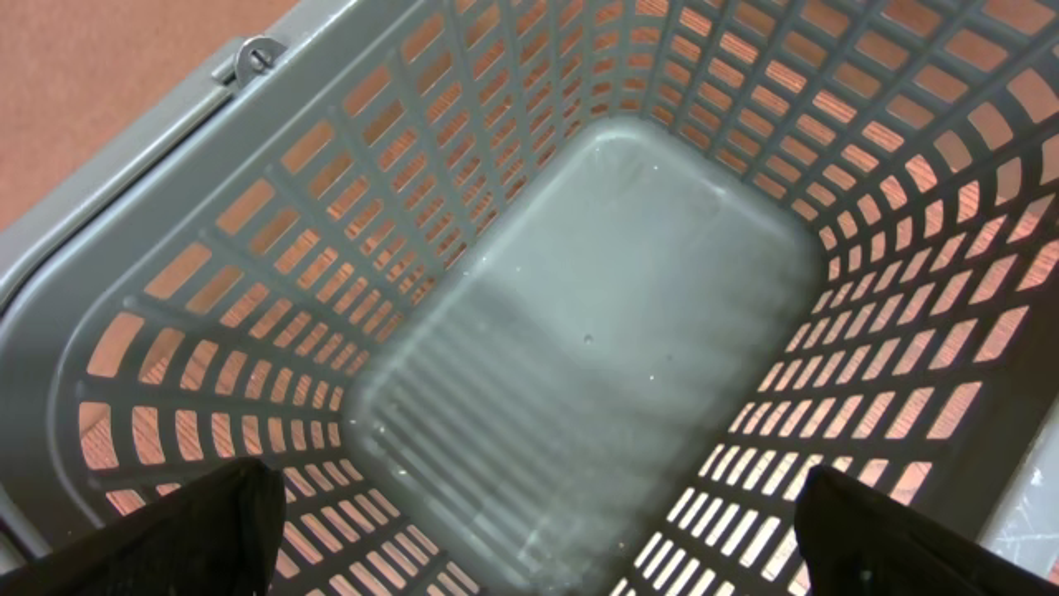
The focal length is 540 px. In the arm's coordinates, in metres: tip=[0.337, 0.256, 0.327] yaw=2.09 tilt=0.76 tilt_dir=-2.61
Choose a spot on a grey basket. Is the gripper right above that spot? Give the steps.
Grey basket: pixel (733, 292)
Where the gripper would land: (533, 475)
Error right in the image ~ 0.136 m
Error up in the image ~ 0.121 m
Image right, in the arm's axes = (cos(yaw), sin(yaw)) = (cos(2.09), sin(2.09)) = (-0.496, 0.868)
Image up, in the arm's axes = (-sin(yaw), cos(yaw)) = (-0.868, -0.496)
Move = error right * image right + error up * image up = 0.136 * (-0.496, 0.868) + 0.121 * (-0.868, -0.496) = (-0.172, 0.058) m
Target = tip + move = (0.337, 0.256) + (-0.172, 0.058) = (0.165, 0.314) m
Length of the move = sqrt((-0.172)**2 + 0.058**2) = 0.182 m
Lined up (within 0.02 m)? 0.182 >= 0.02, so no
